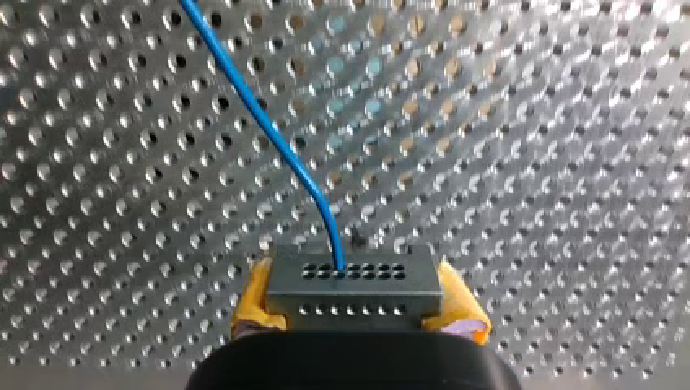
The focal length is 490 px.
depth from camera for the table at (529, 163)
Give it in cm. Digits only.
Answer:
27.1
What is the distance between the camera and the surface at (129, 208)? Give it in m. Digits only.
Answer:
0.284
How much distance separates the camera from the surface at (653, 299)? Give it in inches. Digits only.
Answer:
12.0
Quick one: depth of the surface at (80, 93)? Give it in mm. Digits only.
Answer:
256
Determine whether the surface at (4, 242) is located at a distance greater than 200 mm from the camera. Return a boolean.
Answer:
true
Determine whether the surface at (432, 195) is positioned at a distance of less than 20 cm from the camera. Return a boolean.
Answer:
false
